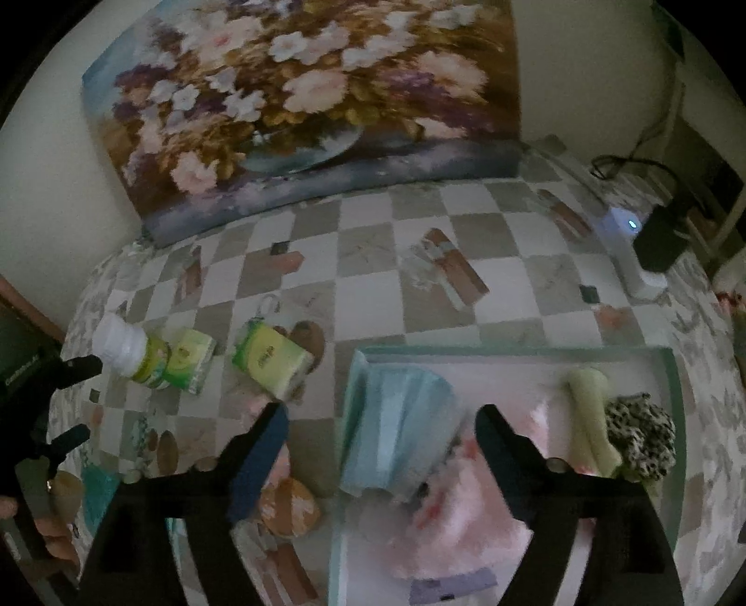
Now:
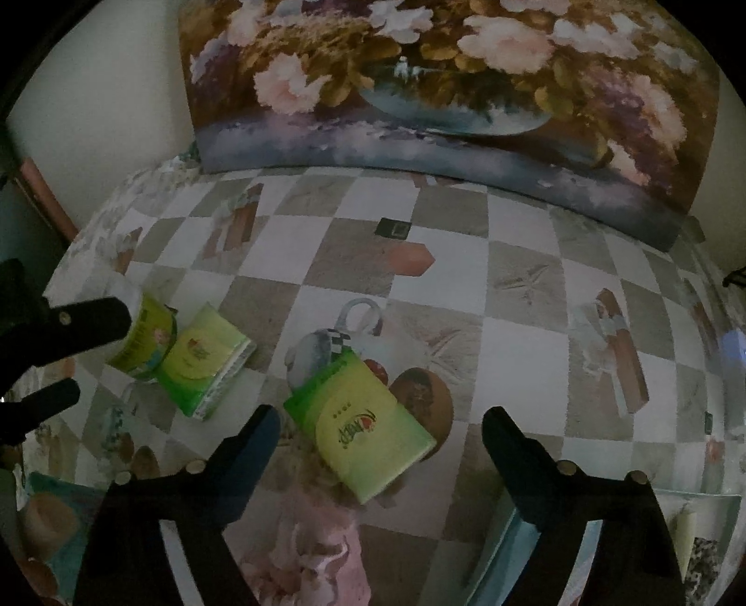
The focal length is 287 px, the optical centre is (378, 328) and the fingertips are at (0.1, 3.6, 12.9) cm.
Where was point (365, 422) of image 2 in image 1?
[269, 352]
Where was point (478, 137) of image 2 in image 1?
[321, 164]
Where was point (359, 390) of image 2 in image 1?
[265, 338]
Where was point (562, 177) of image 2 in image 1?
[391, 163]
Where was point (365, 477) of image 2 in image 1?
[275, 380]
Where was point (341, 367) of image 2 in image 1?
[255, 330]
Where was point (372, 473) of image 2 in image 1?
[278, 377]
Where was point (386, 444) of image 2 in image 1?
[281, 359]
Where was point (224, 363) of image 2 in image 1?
[200, 354]
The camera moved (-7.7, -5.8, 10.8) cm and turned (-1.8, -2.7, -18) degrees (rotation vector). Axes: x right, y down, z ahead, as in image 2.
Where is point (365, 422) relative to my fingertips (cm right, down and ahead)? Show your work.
In image 1: (269, 352)
Lens distortion: small
Without the rotation = (269, 352) rotated by (1.8, 2.7, 18) degrees = (283, 311)
Disparity in y = 311 - 422 = -111 px
Pixels from centre = 311 - 328 = -17 px
Depth = (focal length * move down - pixels from centre * move ahead) / disparity = (287 * (-5.8) - (-17) * 10.8) / (-111) = (-1664.6 - (-183.6)) / (-111) = -1481 / (-111) = 13.3 cm
Right of the camera: about -0.6 cm
Down from the camera: about 4.6 cm
Offset = (right, down, depth) - fingertips = (-0.6, 4.6, 13.3) - (0.1, 3.6, 12.9) = (-0.7, 1.0, 0.4) cm
Between the fingers? yes
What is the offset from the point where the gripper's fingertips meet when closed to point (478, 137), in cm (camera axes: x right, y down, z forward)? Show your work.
In image 1: (321, 164)
Lens distortion: too large to triangulate
Estimated depth: about 20.3 cm
Right of the camera: about 8.9 cm
Down from the camera: about -17.0 cm
Offset = (right, down, depth) - fingertips = (8.9, -17.0, 20.3) - (0.1, 3.6, 12.9) = (8.8, -20.6, 7.4) cm
Between the fingers? no
